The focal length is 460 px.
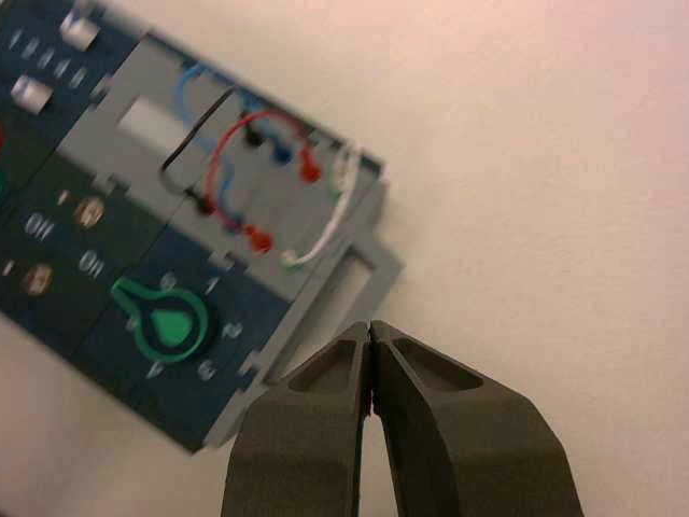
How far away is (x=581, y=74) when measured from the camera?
0.407 m

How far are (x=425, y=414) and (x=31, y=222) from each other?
32.1cm

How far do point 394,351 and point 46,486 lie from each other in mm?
378

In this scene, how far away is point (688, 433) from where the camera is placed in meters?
0.348

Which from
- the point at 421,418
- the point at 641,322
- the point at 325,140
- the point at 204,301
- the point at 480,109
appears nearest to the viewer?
the point at 421,418

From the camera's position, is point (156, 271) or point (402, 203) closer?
point (156, 271)

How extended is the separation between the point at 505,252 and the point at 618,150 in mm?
137

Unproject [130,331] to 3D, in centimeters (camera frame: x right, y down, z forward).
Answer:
(-13.5, 4.6, 28.8)

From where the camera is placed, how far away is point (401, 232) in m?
0.385

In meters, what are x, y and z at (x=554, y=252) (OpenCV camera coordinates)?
(0.174, -0.005, 0.377)

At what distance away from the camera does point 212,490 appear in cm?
34.9

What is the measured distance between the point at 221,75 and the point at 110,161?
9.6 cm

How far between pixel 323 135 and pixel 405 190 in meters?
0.108

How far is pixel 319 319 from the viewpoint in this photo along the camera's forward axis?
0.328 meters

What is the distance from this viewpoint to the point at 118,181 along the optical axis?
0.308 m

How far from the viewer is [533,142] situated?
0.396m

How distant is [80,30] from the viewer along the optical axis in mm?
321

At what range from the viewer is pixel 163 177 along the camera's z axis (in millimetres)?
308

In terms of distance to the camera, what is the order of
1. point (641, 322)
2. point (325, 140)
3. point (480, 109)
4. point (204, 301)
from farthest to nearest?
1. point (480, 109)
2. point (641, 322)
3. point (325, 140)
4. point (204, 301)

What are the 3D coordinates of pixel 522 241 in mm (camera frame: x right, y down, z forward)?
(148, -14, 380)

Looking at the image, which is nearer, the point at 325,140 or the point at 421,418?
the point at 421,418

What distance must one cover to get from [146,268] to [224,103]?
124 millimetres
